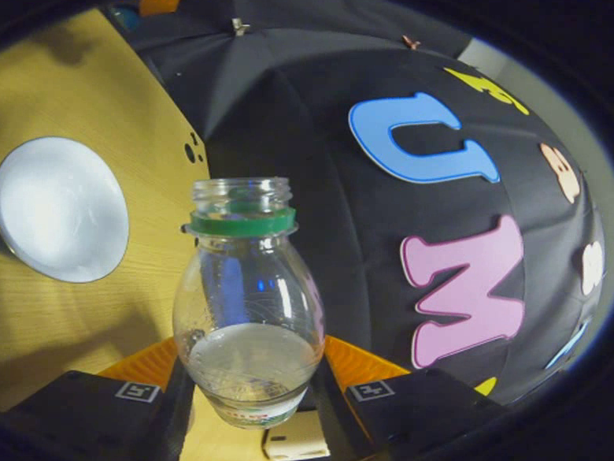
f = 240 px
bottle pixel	(248, 306)
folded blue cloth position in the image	folded blue cloth not visible
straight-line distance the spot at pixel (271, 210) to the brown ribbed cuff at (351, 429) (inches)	not in the image
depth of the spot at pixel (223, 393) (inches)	3.0
